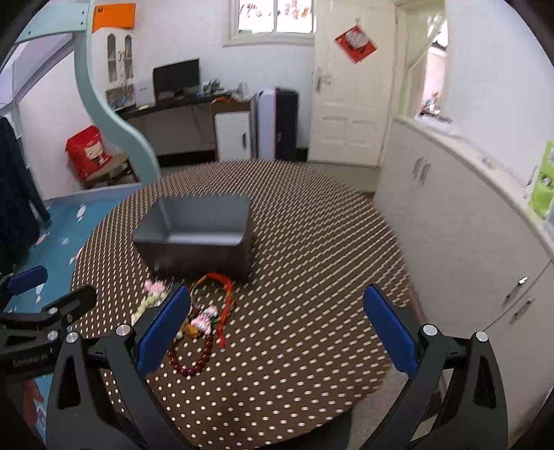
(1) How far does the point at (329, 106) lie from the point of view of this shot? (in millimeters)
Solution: 1834 mm
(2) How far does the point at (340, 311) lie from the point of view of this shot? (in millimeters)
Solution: 225 mm
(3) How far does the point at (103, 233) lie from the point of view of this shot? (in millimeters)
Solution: 316 mm
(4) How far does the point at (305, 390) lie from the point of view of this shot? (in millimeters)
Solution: 156 mm
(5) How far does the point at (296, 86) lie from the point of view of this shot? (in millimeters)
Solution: 1780 mm
